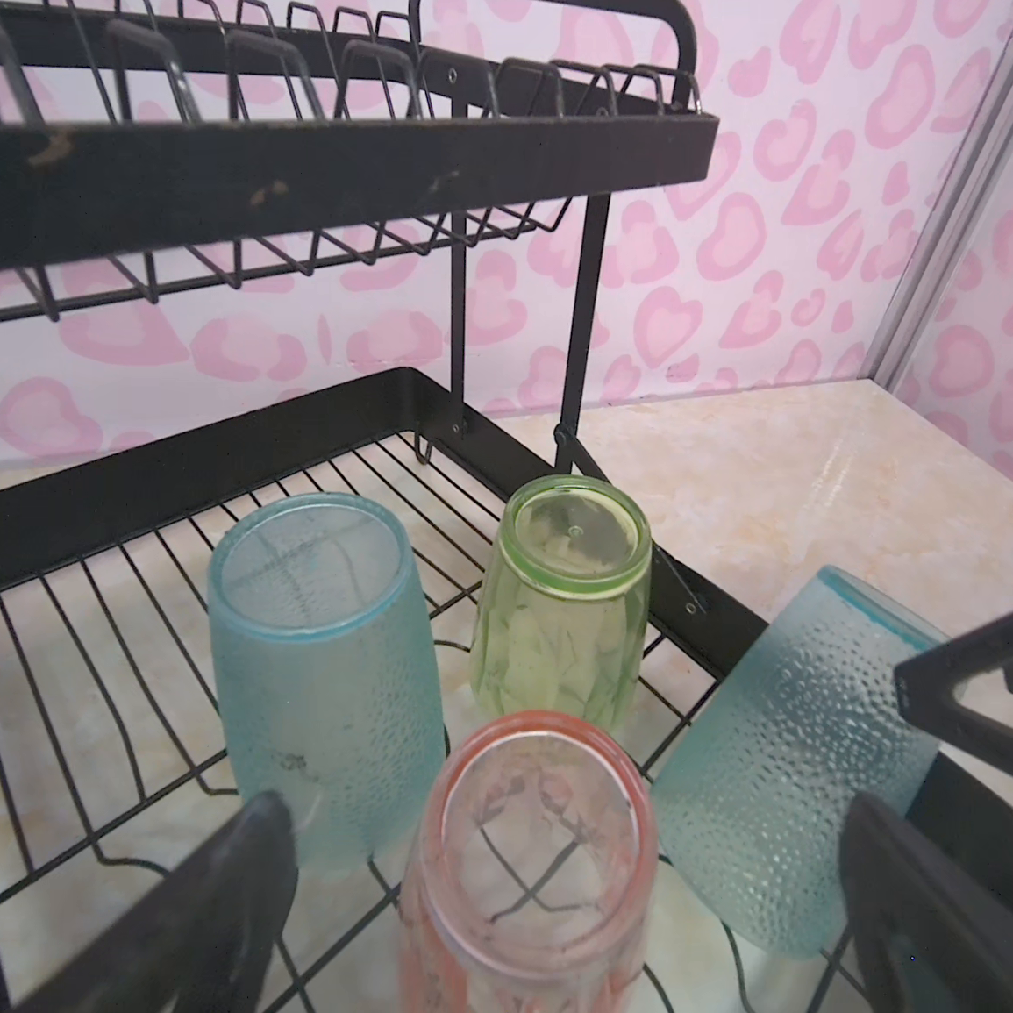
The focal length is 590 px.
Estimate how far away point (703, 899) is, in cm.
22.3
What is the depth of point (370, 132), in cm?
11.5
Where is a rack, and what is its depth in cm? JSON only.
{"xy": [34, 591], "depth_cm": 30.3}
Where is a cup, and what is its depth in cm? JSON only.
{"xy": [327, 679], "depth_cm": 16.7}
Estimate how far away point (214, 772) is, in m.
0.249
